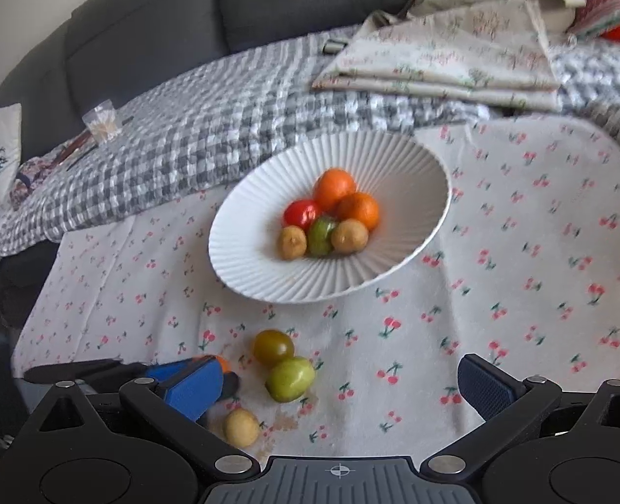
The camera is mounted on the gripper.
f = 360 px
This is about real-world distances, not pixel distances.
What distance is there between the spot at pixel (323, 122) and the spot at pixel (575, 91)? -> around 31.4 cm
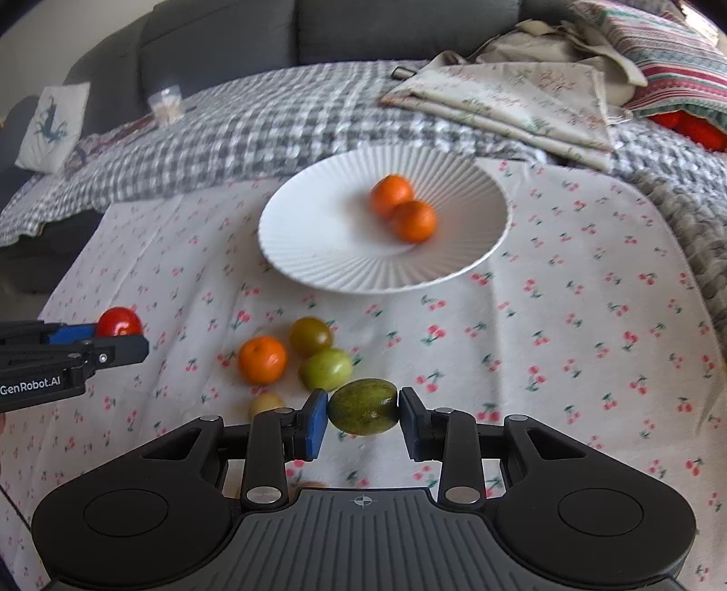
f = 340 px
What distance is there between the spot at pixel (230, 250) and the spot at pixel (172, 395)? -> around 16.1 cm
